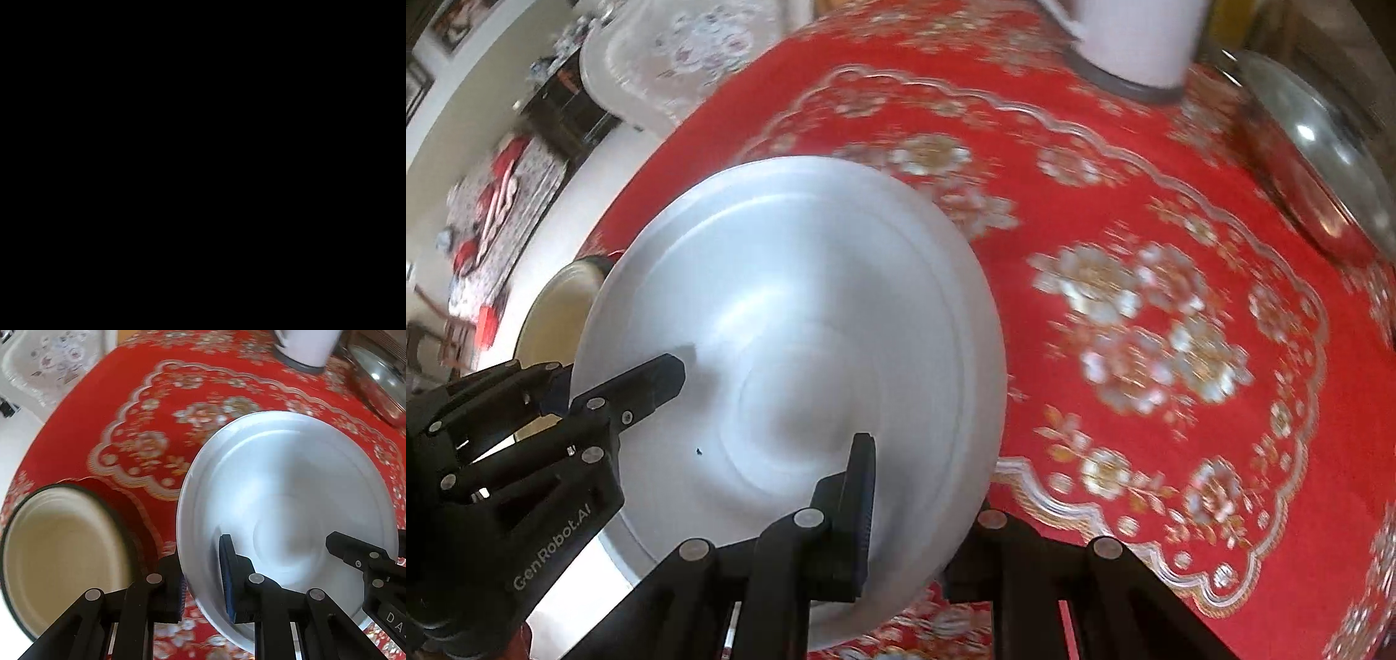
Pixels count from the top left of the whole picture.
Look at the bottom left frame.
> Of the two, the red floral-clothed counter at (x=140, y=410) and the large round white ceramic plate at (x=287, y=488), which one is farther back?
red floral-clothed counter
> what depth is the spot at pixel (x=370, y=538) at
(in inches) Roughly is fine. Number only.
4
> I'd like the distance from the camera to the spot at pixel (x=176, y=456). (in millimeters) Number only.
257
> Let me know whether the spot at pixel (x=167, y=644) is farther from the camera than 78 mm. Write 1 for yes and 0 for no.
1
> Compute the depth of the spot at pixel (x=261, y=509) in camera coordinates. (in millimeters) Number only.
145
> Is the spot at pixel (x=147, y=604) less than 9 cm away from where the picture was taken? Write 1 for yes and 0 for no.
1
